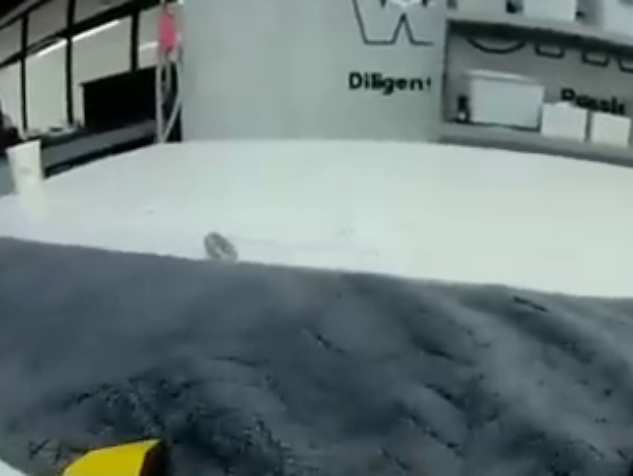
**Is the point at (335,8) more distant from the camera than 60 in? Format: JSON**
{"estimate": true}

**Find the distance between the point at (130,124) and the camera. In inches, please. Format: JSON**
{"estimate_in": 99.5}

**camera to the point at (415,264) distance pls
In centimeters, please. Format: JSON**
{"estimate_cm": 26.5}

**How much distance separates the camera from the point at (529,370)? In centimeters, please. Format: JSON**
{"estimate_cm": 13.5}

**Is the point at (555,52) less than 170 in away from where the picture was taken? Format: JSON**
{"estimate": true}

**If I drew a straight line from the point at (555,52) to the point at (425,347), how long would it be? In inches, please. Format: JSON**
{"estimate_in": 100.4}

